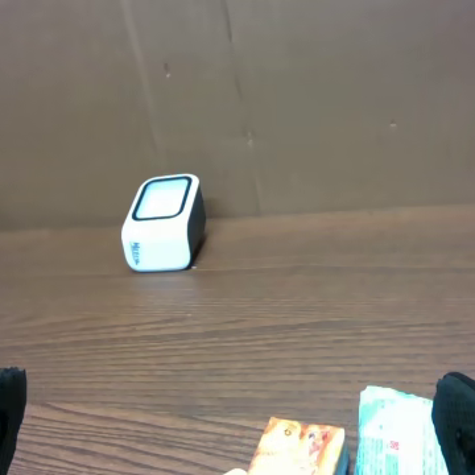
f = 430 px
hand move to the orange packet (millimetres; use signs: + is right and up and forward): (+42, -153, +109)
